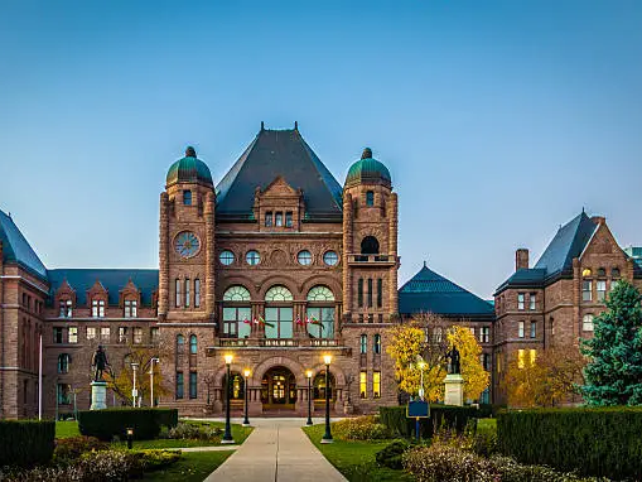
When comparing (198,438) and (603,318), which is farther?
(198,438)

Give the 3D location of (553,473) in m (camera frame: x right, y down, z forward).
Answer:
(6.08, 6.10, 25.79)

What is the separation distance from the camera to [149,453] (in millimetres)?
34082

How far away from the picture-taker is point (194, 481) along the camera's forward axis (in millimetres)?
28062

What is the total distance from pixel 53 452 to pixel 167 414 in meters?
21.6

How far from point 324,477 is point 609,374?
1442 cm

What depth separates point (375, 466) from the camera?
3238cm

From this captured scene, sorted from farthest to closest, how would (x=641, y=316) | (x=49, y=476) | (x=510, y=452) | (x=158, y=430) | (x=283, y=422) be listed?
1. (x=283, y=422)
2. (x=158, y=430)
3. (x=641, y=316)
4. (x=510, y=452)
5. (x=49, y=476)

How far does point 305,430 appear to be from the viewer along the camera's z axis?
190 feet

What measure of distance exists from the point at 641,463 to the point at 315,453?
1709 cm

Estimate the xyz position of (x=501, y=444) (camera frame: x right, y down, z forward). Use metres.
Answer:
(5.75, 6.49, 31.35)

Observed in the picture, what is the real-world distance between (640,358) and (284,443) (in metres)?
16.7

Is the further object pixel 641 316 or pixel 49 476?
pixel 641 316

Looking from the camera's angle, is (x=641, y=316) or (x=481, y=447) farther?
(x=641, y=316)

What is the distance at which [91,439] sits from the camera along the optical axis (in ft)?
128

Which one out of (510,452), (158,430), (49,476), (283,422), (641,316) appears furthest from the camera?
(283,422)

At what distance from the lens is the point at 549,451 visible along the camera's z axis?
2792 centimetres

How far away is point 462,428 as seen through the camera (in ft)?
134

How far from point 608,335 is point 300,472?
49.1 feet

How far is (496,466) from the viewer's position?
89.0ft

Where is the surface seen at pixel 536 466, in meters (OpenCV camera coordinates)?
(6.00, 6.27, 27.40)

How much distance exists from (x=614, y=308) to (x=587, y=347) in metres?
2.15

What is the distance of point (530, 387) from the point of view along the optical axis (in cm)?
7720
